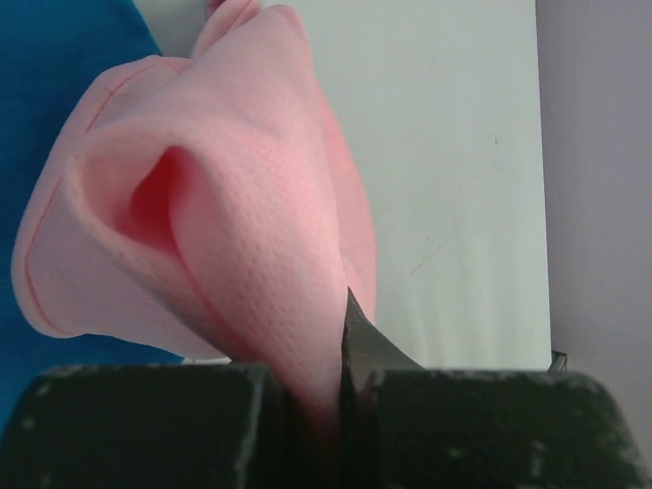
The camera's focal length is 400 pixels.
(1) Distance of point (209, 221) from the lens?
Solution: Somewhere near 8.0 cm.
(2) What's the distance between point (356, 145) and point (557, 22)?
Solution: Roughly 50.8 cm in a straight line.
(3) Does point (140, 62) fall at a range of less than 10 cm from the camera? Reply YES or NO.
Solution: NO
